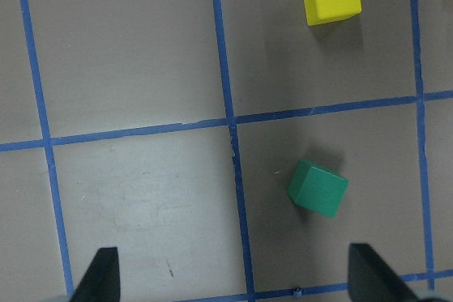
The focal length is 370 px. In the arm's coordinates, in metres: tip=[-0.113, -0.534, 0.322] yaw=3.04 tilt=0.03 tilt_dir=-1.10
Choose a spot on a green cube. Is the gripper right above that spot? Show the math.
Green cube: pixel (317, 189)
Where the gripper would land: (215, 141)
Error right in the picture ≈ 0.120 m
Error up in the picture ≈ -0.053 m
Picture right, in the arm's axes = (cos(yaw), sin(yaw)) = (cos(3.04), sin(3.04)) = (-0.995, 0.101)
Picture up, in the arm's axes = (-sin(yaw), cos(yaw)) = (-0.101, -0.995)
Move = error right × picture right + error up × picture up = 0.120 × (-0.995, 0.101) + (-0.053) × (-0.101, -0.995) = (-0.114, 0.065) m
Target = tip + move = (-0.113, -0.534) + (-0.114, 0.065) = (-0.227, -0.469) m
Length of the move = √((-0.114)² + 0.065²) = 0.131 m
Lined up (within 0.02 m)? 0.131 ≥ 0.02, so no
